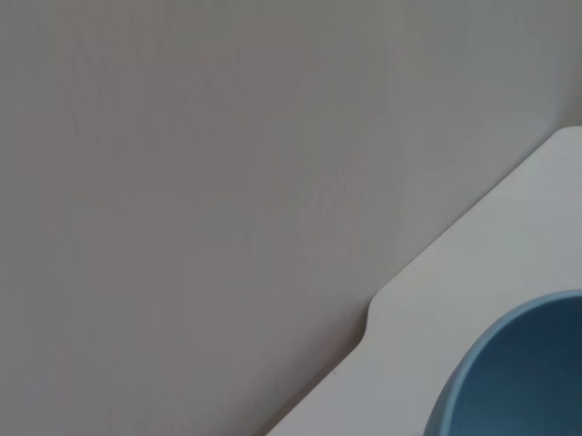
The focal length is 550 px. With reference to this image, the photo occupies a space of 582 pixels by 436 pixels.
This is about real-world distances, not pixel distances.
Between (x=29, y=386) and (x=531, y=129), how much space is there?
21.11 inches

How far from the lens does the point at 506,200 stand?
55.7cm

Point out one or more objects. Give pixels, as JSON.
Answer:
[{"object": "bowl", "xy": [518, 381]}]

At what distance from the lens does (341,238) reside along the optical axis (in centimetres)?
40.6

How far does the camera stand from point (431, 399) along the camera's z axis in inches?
14.96

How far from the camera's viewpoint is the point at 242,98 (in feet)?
0.98

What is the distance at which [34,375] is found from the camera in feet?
0.86

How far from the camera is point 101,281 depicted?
0.888ft

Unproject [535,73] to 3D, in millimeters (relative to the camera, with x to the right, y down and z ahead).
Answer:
(249, -147, 557)

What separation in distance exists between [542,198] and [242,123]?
0.37m

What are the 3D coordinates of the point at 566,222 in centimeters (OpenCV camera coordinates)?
(25.8, 0.2, 51.3)

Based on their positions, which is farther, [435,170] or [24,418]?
[435,170]

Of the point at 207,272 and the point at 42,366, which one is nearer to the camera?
the point at 42,366

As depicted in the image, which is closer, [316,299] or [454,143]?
[316,299]

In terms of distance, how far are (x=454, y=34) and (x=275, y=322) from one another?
0.846 feet

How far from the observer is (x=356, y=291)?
0.44 metres

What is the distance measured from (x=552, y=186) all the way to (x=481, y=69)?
16.6 centimetres

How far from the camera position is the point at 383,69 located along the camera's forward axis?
378mm
